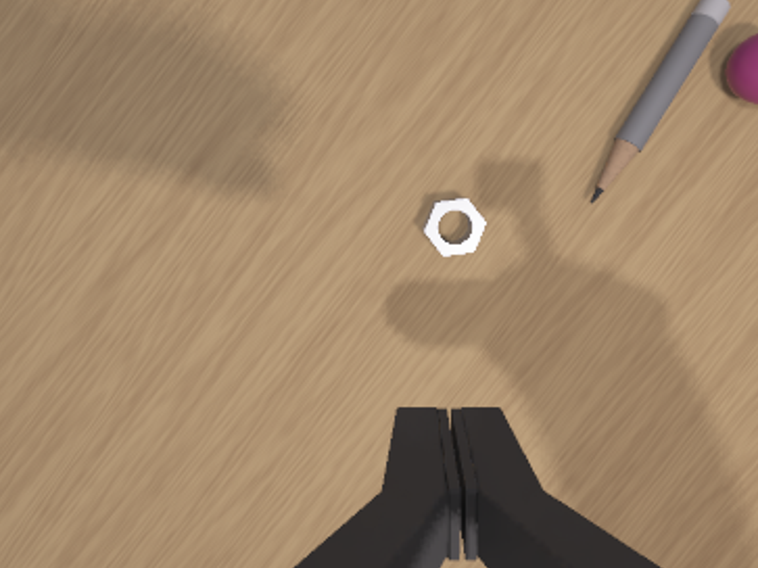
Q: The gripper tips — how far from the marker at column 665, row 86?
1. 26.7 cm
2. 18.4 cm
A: 1.
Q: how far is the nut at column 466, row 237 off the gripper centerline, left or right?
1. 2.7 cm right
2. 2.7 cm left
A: 1.
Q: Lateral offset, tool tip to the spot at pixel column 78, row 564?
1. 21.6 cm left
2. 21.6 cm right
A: 1.
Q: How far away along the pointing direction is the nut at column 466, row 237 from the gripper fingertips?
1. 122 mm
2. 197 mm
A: 2.
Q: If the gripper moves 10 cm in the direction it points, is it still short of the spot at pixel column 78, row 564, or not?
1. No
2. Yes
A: 2.
